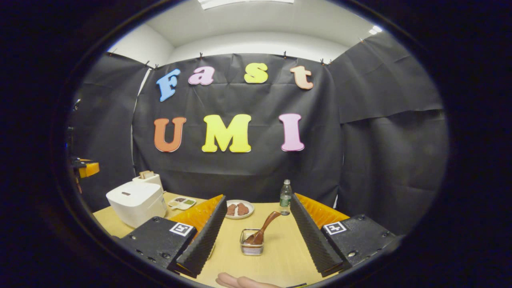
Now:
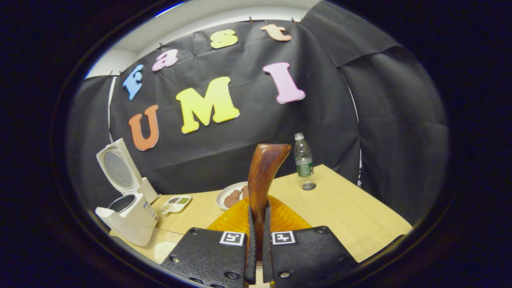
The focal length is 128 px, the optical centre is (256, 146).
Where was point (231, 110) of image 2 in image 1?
[245, 145]
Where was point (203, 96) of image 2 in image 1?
[226, 126]
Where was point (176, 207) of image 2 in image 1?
[183, 206]
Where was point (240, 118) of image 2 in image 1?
[250, 153]
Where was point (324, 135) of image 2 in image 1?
[309, 178]
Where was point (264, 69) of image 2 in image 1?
[279, 117]
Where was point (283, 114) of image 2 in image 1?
[282, 158]
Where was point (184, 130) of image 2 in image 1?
[203, 149]
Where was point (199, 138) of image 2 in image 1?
[214, 158]
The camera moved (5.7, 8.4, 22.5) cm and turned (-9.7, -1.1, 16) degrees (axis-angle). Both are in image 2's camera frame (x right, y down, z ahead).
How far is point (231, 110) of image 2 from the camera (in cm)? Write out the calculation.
In image 1: (245, 145)
Lens distortion: too large to triangulate
Depth: about 67.4 cm
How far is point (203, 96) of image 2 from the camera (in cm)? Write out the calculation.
In image 1: (226, 126)
Lens distortion: too large to triangulate
Depth: about 65.9 cm
